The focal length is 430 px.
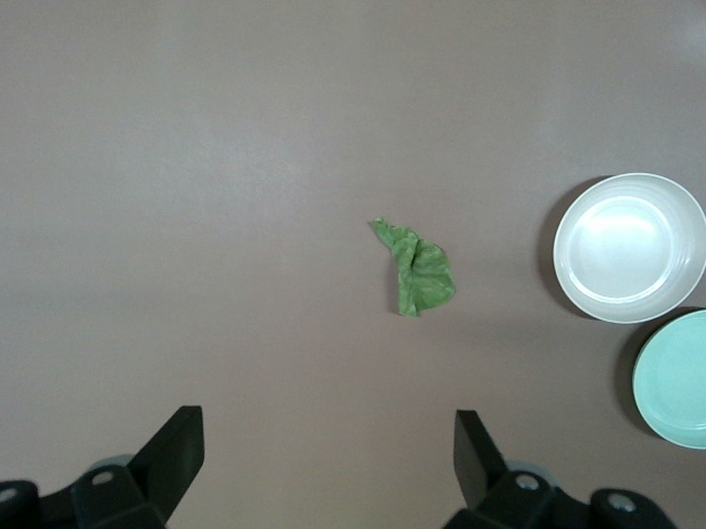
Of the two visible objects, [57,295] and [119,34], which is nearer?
[119,34]

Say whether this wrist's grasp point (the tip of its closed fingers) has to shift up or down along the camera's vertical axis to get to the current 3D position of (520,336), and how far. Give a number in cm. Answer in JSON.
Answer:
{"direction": "down", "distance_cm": 3.3}

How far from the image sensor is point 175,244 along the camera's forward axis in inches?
23.90

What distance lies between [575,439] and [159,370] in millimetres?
619

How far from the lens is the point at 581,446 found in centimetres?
61.8

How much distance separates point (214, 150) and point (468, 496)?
1.843 feet

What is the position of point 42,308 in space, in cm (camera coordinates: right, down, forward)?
(-46.6, 5.8, 62.9)

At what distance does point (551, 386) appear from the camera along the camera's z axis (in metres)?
0.608

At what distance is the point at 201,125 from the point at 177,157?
56 millimetres

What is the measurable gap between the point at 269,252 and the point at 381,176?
7.38 inches

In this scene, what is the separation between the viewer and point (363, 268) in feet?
1.967

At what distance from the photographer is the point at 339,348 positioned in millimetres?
616

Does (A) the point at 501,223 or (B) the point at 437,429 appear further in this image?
(B) the point at 437,429

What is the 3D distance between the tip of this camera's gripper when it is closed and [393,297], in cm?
44.4

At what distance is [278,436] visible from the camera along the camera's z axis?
0.638m

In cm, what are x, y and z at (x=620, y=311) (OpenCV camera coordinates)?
(35.6, 5.7, 57.2)

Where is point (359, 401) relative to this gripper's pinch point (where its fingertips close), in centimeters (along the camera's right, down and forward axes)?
(1.4, 13.2, 46.1)

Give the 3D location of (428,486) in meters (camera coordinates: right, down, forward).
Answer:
(0.108, 0.326, 0.637)

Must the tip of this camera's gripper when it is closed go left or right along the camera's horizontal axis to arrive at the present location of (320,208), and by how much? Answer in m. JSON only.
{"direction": "left", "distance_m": 0.039}

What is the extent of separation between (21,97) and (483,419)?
795 mm

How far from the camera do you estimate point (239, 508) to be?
0.656 m

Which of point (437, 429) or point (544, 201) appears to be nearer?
point (544, 201)

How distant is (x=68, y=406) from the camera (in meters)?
0.648

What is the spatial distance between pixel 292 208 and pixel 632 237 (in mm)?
460

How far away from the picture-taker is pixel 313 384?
24.60 inches
